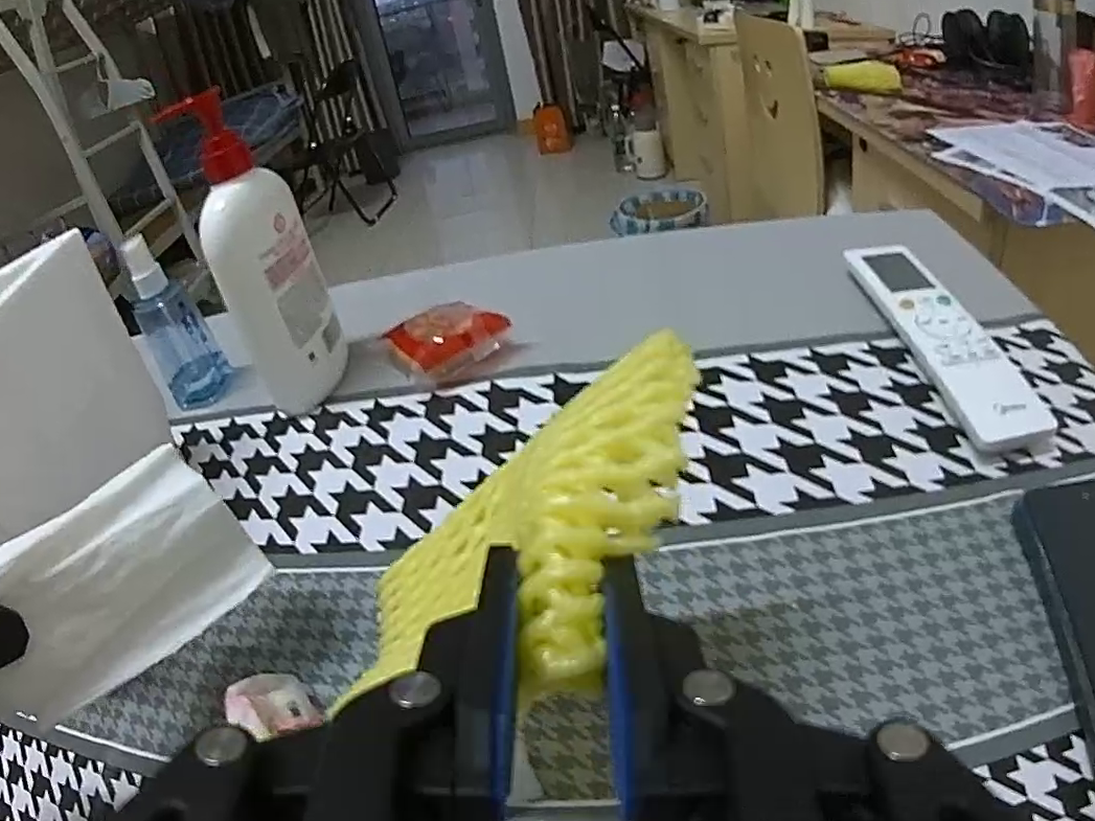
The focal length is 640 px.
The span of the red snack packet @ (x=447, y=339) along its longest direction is 68 millimetres.
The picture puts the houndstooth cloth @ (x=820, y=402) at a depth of 303 millimetres.
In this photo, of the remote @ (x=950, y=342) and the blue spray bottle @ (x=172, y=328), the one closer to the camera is the remote.
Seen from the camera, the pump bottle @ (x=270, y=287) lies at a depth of 326 millimetres.
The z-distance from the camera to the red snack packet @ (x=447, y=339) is 359 millimetres.
